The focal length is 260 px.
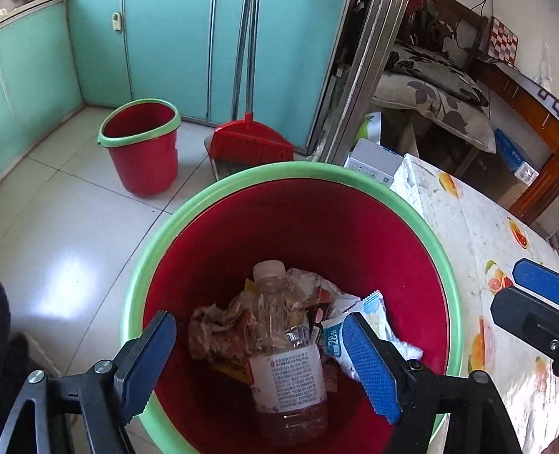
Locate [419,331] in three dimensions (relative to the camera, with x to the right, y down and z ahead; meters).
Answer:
(0.128, 0.091, 0.191)

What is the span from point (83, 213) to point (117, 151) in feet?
0.93

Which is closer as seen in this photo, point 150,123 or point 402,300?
point 402,300

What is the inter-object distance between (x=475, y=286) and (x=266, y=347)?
23.3 centimetres

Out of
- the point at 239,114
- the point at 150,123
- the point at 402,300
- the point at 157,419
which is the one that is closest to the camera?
the point at 157,419

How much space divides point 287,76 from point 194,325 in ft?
2.67

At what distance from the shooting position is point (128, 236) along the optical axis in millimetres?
663

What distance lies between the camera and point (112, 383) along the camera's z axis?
56 mm

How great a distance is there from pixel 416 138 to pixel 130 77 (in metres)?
1.48

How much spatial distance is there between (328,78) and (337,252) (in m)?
0.69

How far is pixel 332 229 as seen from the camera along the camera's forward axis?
0.25 m

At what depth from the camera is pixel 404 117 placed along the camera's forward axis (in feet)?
2.48

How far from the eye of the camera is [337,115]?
0.61 meters

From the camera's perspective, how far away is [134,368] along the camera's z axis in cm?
6.4

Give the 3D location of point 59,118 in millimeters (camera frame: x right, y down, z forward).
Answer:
(-1141, -614, 892)

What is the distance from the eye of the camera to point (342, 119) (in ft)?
1.95

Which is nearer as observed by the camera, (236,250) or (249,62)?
(236,250)

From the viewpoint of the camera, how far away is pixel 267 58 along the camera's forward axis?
723 millimetres

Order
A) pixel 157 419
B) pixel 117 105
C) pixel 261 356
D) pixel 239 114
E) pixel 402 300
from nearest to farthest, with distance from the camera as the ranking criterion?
pixel 157 419, pixel 261 356, pixel 402 300, pixel 239 114, pixel 117 105

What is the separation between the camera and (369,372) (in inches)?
3.31

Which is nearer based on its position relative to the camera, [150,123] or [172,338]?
[172,338]

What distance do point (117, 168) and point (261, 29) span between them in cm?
62.8

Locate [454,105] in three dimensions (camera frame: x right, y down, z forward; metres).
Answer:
(0.569, -0.395, 0.613)
